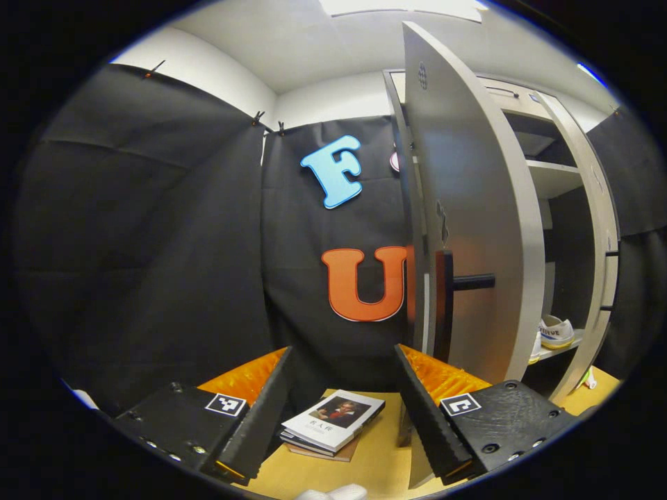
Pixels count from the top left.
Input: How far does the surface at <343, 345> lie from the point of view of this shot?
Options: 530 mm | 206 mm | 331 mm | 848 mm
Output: 848 mm
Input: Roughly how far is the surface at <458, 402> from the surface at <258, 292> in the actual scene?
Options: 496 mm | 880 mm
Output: 880 mm
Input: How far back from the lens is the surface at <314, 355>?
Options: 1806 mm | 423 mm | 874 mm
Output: 874 mm
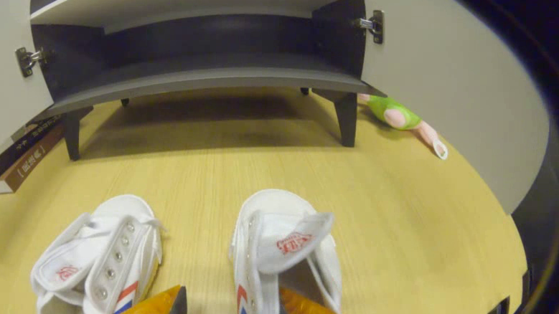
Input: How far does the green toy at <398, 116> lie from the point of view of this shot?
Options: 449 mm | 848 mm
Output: 449 mm
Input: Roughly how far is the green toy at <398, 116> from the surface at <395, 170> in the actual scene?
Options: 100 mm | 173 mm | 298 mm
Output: 173 mm
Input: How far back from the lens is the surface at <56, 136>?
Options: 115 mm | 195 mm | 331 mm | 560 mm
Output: 331 mm
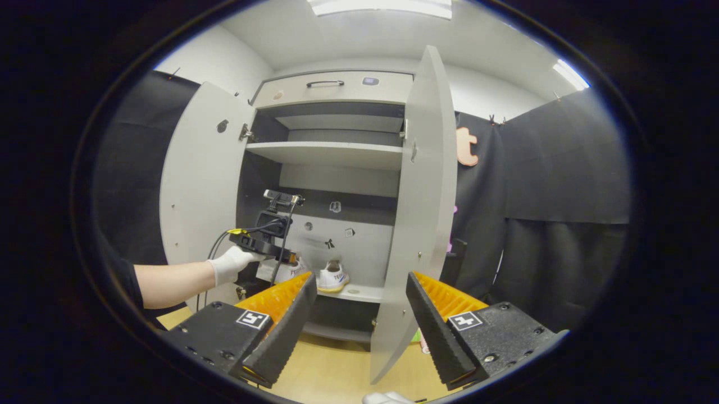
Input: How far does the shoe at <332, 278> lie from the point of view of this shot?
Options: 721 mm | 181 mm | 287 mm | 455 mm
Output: 455 mm
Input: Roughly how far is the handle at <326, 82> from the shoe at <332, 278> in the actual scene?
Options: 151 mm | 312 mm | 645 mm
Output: 645 mm
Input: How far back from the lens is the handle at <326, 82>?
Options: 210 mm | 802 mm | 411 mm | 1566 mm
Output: 411 mm
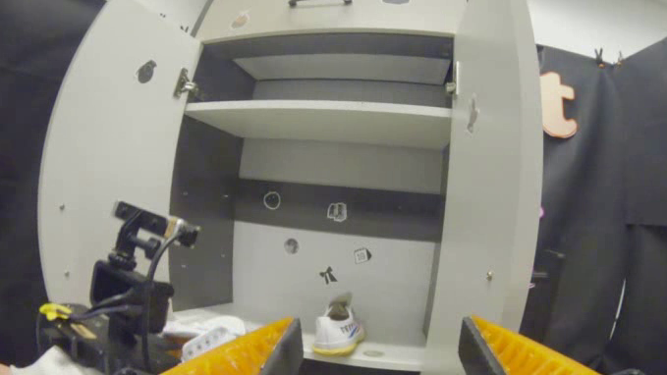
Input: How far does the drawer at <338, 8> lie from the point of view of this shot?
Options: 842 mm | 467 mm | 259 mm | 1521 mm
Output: 467 mm
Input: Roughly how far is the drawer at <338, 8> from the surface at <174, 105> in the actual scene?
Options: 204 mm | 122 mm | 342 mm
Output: 342 mm
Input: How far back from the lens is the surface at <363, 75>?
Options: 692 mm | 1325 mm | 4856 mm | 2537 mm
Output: 692 mm
